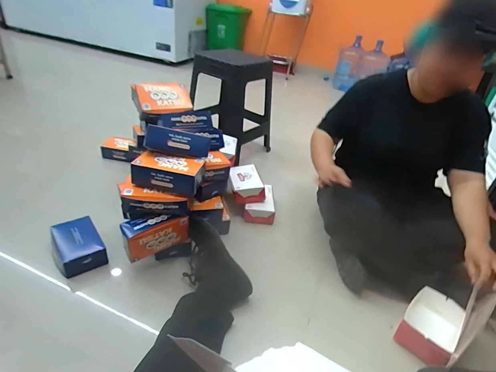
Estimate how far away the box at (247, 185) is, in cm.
118.6
